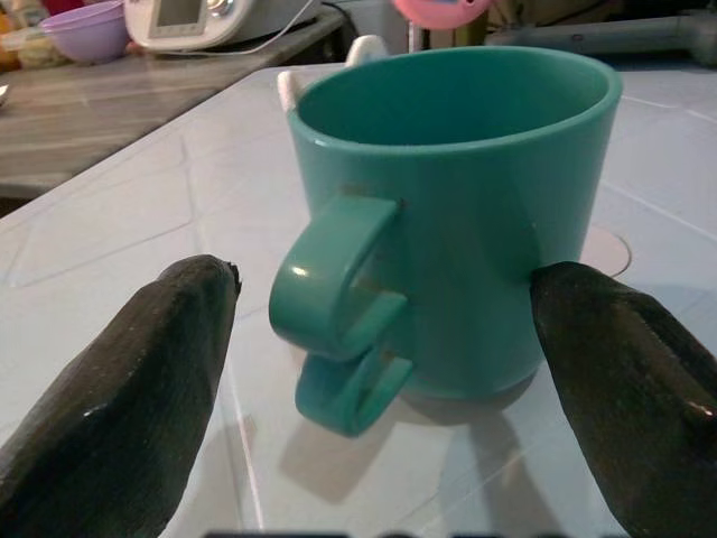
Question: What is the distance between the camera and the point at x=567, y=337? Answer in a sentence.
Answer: I'd say 8.3 cm.

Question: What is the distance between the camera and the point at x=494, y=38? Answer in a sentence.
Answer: I'd say 40.4 cm.

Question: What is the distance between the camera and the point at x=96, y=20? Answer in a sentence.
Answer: I'd say 74.6 cm.

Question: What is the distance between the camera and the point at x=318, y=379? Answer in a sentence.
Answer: I'd say 9.5 cm.

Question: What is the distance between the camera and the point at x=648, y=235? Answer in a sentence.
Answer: I'd say 19.9 cm.

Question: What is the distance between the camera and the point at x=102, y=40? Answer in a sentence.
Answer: I'd say 76.4 cm.

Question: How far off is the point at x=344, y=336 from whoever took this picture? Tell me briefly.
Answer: 8.4 cm.

